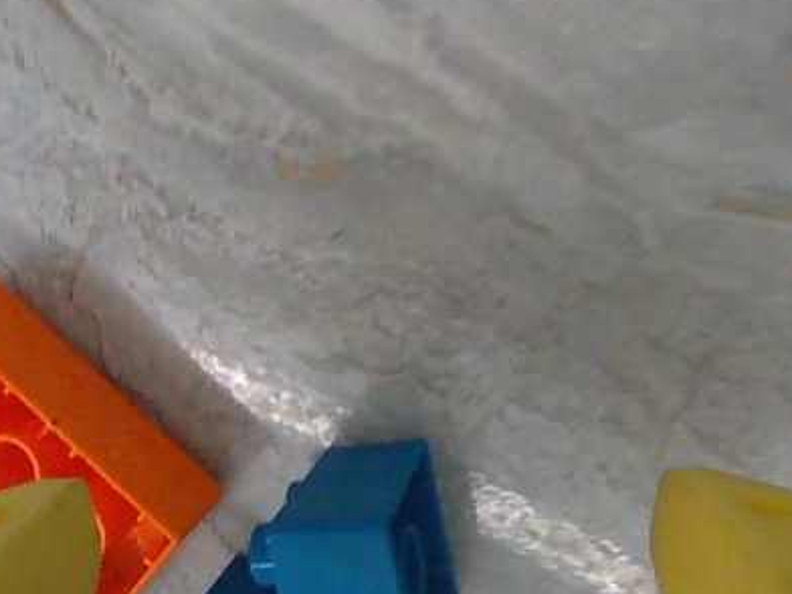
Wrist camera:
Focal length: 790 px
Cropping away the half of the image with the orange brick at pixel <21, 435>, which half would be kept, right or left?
Right.
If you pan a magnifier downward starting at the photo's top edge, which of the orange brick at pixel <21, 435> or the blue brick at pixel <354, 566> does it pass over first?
The orange brick.
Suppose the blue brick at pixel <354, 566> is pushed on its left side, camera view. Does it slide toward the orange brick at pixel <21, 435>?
No.
